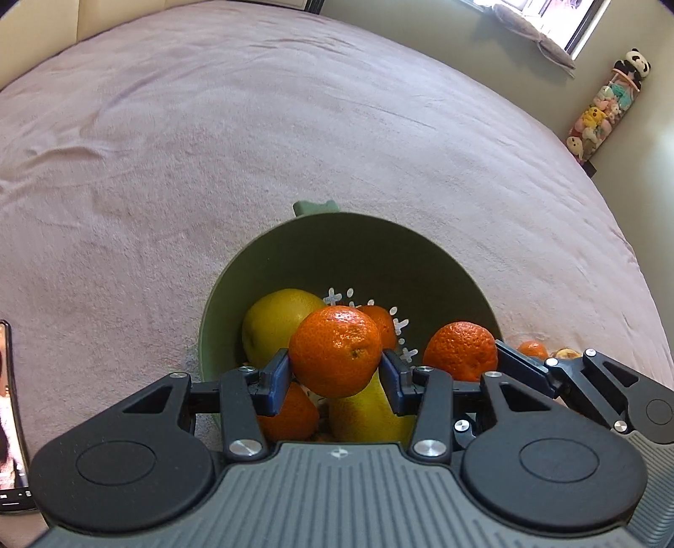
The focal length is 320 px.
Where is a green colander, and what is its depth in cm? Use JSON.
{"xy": [354, 259], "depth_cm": 25.1}
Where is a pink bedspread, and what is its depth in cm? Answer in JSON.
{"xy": [174, 135], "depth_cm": 33.1}
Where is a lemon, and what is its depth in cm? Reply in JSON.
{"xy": [272, 320], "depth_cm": 19.2}
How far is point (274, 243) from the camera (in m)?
0.205
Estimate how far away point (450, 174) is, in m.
0.481
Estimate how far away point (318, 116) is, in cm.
45.7
